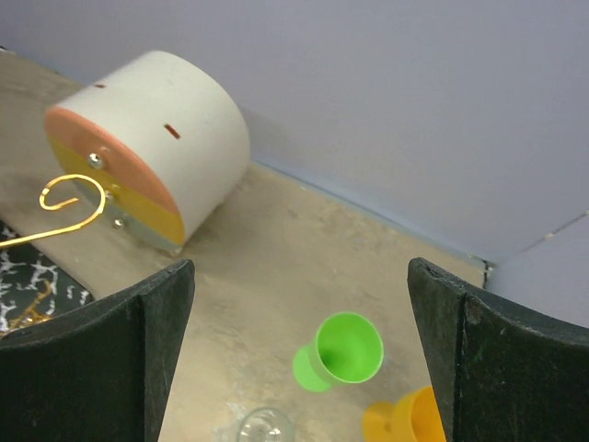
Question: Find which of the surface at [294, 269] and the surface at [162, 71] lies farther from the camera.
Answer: The surface at [294, 269].

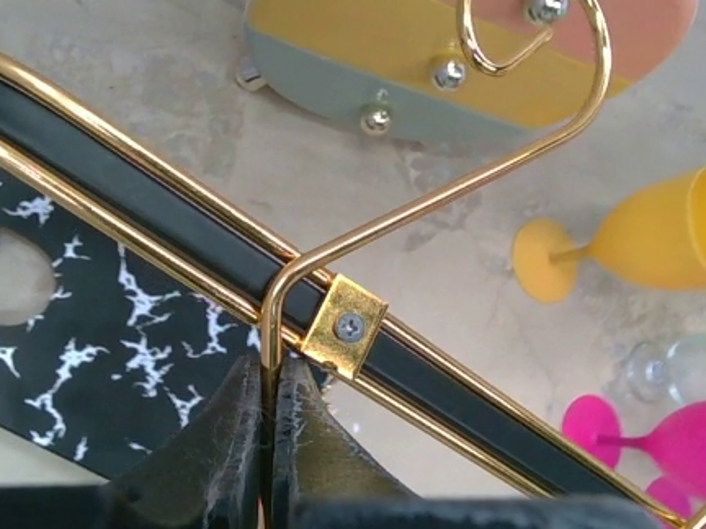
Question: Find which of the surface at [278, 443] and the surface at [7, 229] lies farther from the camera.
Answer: The surface at [7, 229].

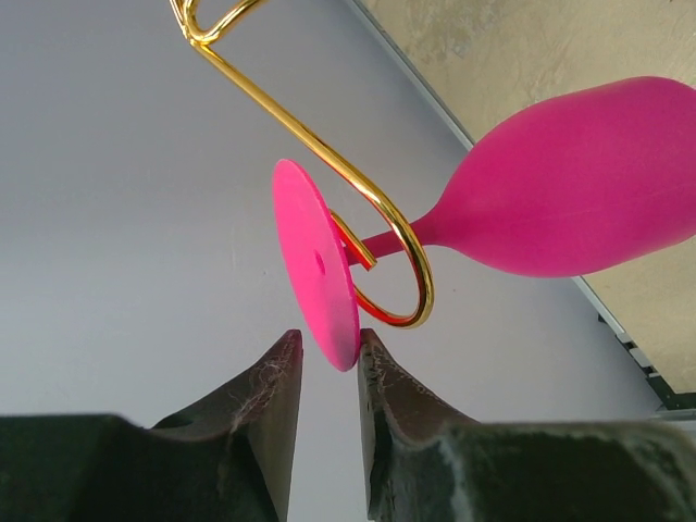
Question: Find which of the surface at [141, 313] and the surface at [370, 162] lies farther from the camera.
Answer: The surface at [370, 162].

